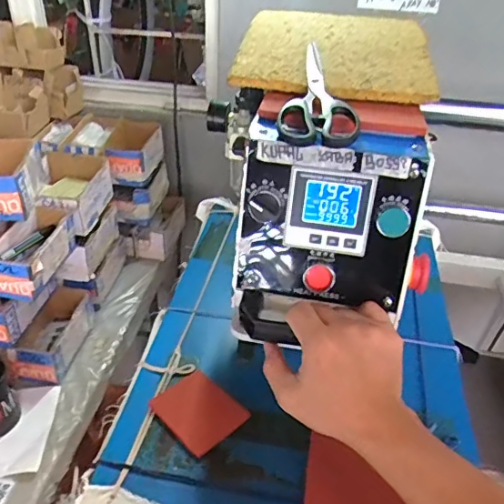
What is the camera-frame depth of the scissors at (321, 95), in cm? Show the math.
Opposite edges: (311, 41), (311, 144)
True size across the line of sight ≈ 9.6 cm
Apparent size = 144 − 41 = 103 px
Focal length ≈ 510 px
Distance = focal length × true size ÷ apparent size = 510 × 9.6 ÷ 103 = 47.5 cm
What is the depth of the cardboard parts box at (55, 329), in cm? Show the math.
Opposite edges: (89, 293), (17, 379)
True size across the line of sight ≈ 19.3 cm
Apparent size = √((89 − 17)² + (379 − 293)²) = 112 px
Distance = focal length × true size ÷ apparent size = 510 × 19.3 ÷ 112 = 87.9 cm
